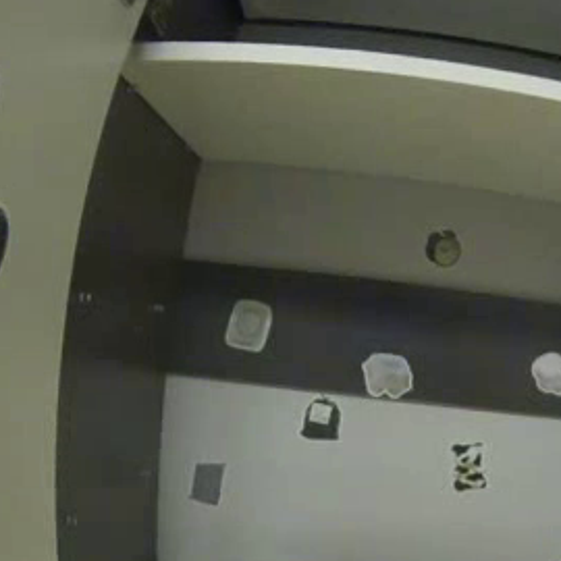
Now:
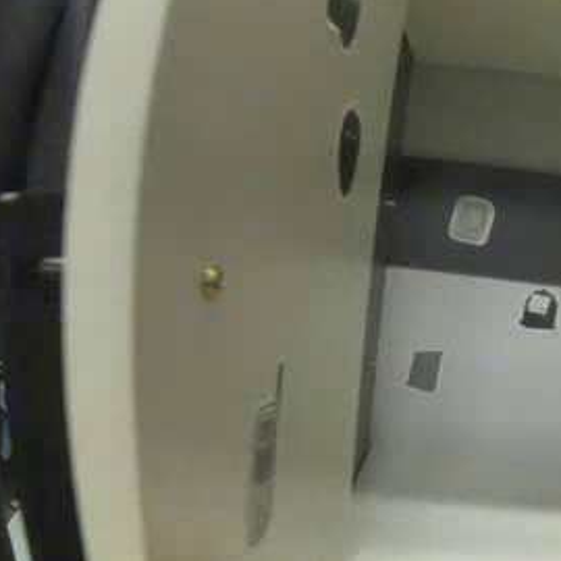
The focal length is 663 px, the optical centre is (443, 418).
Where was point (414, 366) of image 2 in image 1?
[197, 479]
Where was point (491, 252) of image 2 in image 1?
[269, 358]
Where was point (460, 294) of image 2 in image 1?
[240, 403]
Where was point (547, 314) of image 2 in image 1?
[329, 423]
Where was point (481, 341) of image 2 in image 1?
[262, 452]
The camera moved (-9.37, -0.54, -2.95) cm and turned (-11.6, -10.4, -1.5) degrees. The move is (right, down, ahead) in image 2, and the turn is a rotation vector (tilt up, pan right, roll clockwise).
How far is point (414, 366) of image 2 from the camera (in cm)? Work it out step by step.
Same point in image 1: (197, 479)
Lens distortion: too large to triangulate
Depth ~ 65.0 cm
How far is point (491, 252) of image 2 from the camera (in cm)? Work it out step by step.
Same point in image 1: (269, 358)
Lens distortion: too large to triangulate
Depth ~ 60.7 cm
